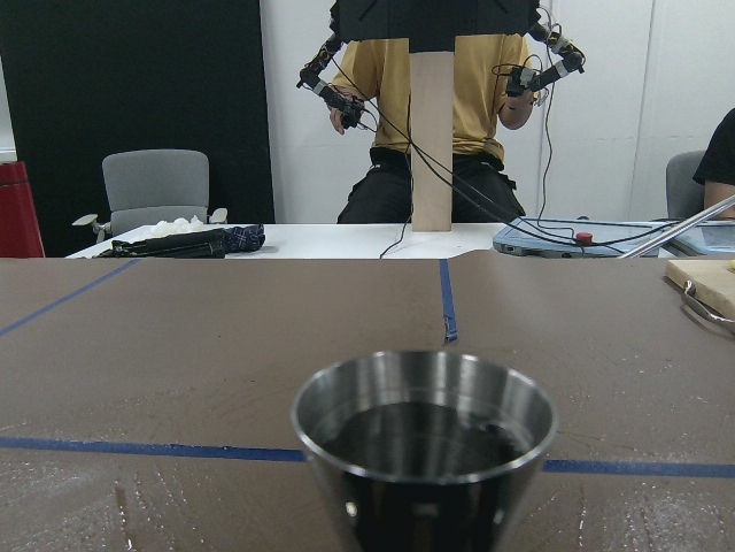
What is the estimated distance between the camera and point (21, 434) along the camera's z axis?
327 millimetres

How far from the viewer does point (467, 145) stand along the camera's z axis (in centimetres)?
159.9

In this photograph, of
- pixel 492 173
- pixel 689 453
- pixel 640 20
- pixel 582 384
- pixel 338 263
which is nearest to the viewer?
pixel 689 453

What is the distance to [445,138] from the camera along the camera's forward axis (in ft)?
3.962

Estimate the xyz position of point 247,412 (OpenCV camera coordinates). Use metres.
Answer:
(-0.078, 0.086, 0.343)

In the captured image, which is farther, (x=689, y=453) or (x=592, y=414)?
(x=592, y=414)

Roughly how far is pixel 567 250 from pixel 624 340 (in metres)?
0.580

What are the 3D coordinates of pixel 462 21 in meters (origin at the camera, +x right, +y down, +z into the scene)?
(0.198, -0.542, 1.123)

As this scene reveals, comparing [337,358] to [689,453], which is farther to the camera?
[337,358]

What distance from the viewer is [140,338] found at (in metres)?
0.461

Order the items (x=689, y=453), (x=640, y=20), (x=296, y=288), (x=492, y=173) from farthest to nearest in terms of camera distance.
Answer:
1. (x=640, y=20)
2. (x=492, y=173)
3. (x=296, y=288)
4. (x=689, y=453)

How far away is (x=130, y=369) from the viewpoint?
407 millimetres

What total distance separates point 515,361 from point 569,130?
2272mm

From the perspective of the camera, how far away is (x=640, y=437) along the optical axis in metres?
0.305

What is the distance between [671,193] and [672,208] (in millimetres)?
47

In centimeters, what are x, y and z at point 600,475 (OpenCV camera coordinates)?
(12.0, 10.1, 27.5)

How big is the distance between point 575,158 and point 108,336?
2369mm

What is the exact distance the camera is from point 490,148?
1.644 meters

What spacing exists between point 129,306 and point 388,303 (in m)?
0.263

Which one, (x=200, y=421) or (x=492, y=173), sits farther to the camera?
(x=492, y=173)

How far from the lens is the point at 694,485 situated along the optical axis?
0.266 meters

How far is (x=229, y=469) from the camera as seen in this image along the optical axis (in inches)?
11.40

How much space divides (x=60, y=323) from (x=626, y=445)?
1.574ft
